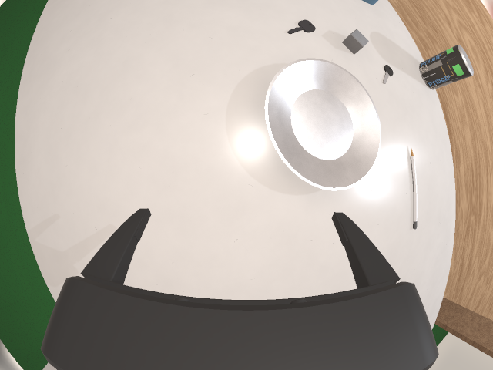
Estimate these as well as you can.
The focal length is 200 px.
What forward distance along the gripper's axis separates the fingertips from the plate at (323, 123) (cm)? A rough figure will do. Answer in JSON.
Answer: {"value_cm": 14}
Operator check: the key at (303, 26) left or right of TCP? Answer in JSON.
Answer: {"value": "right"}
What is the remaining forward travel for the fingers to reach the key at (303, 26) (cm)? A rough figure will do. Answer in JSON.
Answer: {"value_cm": 22}
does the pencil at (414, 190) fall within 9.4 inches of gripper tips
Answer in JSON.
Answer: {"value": false}
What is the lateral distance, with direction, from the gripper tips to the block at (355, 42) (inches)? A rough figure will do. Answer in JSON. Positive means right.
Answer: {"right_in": 6}
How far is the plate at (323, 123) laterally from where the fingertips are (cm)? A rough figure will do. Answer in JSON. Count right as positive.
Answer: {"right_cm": 9}
